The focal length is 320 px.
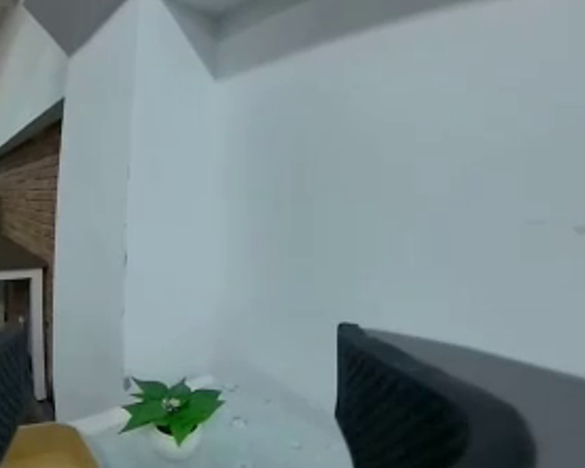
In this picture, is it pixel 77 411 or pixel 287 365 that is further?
pixel 77 411

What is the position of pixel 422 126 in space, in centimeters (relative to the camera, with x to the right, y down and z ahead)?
(17.3, -13.1, 41.2)

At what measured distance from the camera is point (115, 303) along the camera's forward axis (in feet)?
1.57

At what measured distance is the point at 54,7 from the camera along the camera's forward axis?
0.48m

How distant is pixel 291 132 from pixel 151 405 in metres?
0.43

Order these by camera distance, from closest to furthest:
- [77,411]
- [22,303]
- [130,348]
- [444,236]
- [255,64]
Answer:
[444,236], [130,348], [255,64], [77,411], [22,303]

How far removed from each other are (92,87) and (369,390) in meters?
0.70

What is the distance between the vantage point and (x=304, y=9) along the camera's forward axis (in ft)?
1.54

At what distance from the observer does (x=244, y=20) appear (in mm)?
533

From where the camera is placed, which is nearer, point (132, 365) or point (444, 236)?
point (444, 236)

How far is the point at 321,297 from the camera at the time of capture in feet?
1.66

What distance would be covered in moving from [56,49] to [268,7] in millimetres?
890

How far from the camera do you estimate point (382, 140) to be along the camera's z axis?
0.44m

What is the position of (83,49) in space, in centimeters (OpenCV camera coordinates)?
(-47.0, -43.4, 56.1)

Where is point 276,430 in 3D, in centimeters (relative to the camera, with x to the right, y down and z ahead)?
(-0.7, 27.0, 43.2)

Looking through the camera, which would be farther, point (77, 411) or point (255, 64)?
point (77, 411)

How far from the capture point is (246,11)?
20.79 inches

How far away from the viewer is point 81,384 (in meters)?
0.57

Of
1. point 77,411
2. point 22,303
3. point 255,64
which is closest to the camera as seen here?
point 255,64

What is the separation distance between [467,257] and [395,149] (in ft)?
0.53

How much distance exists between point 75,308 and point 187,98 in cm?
50.1

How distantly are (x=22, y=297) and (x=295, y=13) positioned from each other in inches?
77.27

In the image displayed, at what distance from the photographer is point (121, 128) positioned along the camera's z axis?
1.507ft
